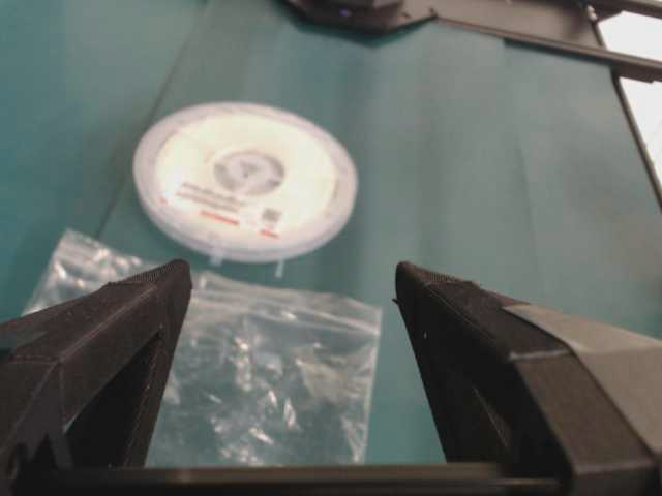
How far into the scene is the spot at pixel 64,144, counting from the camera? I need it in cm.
about 46.4 cm
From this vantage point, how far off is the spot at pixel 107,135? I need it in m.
about 0.476 m
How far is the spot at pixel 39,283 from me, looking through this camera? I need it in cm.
about 38.1 cm
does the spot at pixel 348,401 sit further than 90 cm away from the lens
no
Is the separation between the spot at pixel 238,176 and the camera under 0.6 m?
yes
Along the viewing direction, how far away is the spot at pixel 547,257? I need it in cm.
about 45.8 cm
